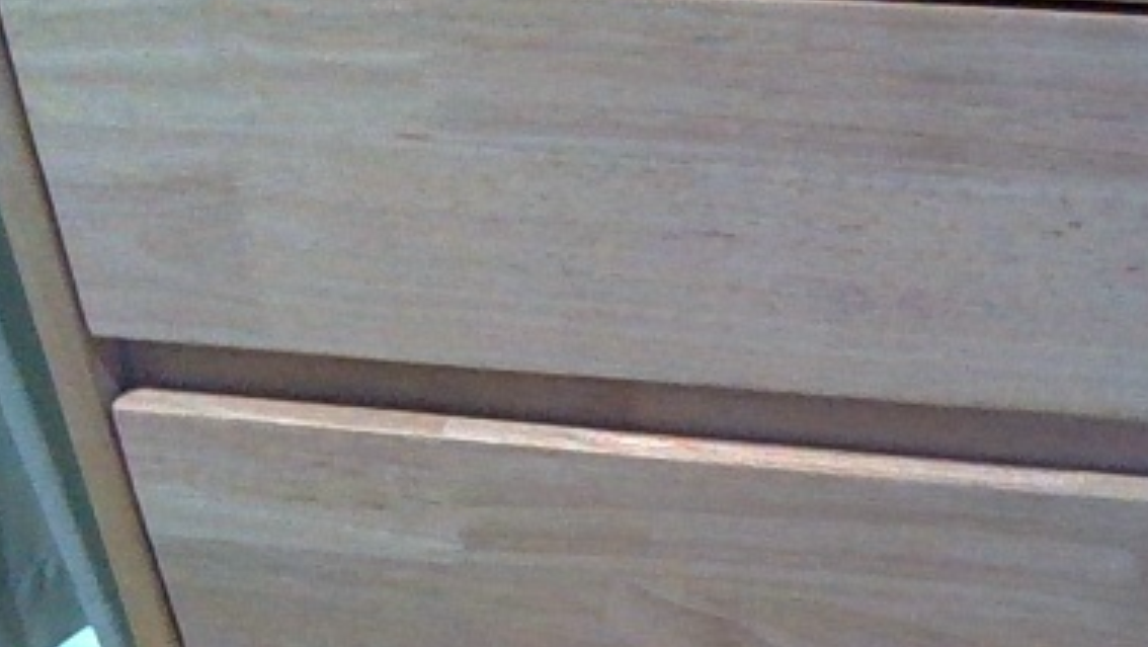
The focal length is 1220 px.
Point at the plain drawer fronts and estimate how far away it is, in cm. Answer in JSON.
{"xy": [833, 211], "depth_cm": 37.0}
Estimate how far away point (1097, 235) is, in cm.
36.4
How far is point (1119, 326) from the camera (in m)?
0.379
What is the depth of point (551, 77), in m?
0.359
